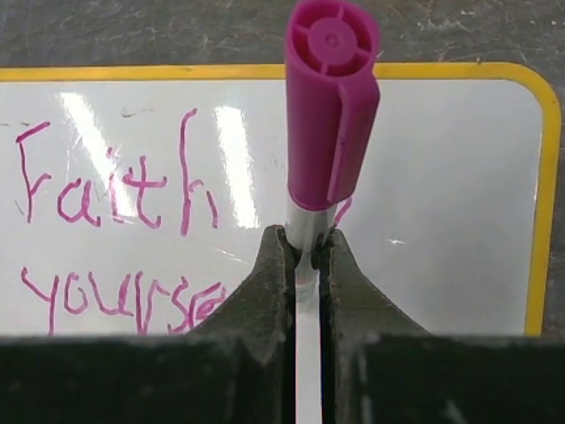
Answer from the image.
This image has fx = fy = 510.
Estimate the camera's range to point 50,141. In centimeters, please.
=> 23.4
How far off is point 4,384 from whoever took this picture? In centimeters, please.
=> 3.4
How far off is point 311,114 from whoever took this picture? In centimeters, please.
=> 7.1
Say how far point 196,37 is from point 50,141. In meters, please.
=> 0.226
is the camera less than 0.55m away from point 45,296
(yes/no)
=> Yes
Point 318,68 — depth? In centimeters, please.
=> 6.5
